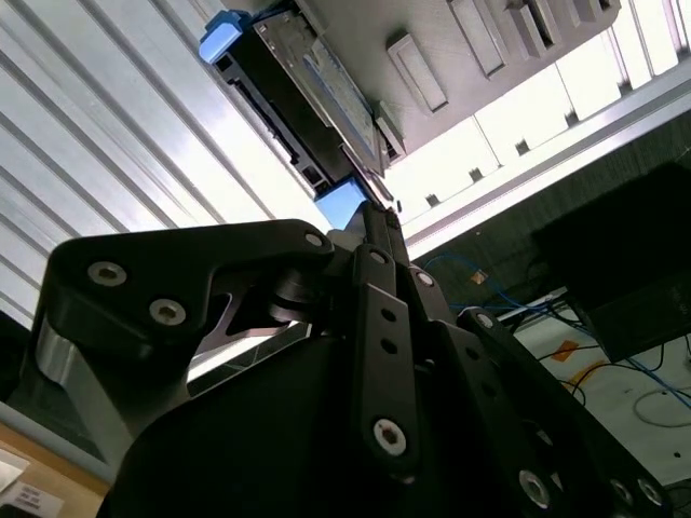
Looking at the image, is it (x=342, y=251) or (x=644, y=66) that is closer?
(x=342, y=251)

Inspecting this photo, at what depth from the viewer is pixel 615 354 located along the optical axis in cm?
107.0

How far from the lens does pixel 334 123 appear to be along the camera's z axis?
17.7cm

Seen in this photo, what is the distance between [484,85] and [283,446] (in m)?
0.298

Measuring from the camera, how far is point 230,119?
1.062 feet

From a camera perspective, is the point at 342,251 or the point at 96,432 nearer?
the point at 96,432

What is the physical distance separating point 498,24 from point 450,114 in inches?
2.50

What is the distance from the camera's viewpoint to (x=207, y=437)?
0.200 feet

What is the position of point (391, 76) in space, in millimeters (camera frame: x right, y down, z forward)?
(33, -126, 296)

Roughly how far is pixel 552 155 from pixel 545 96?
48 millimetres

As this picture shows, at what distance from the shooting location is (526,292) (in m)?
1.421

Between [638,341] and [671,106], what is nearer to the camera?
[671,106]

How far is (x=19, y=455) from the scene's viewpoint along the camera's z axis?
1.962 feet

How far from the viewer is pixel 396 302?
0.328 ft

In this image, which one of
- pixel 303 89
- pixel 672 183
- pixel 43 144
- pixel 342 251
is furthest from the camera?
pixel 672 183

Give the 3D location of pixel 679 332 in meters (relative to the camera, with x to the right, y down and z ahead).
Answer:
(0.818, 0.186, 1.031)

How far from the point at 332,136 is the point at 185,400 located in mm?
127

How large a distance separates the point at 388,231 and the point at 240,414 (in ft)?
0.295

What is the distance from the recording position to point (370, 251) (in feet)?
0.397

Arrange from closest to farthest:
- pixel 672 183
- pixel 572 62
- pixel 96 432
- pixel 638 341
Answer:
pixel 96 432
pixel 572 62
pixel 638 341
pixel 672 183

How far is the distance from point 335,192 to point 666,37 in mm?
274

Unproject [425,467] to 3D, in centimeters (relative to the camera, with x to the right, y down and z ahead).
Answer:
(1.3, 3.4, 6.8)

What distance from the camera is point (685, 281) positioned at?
952mm
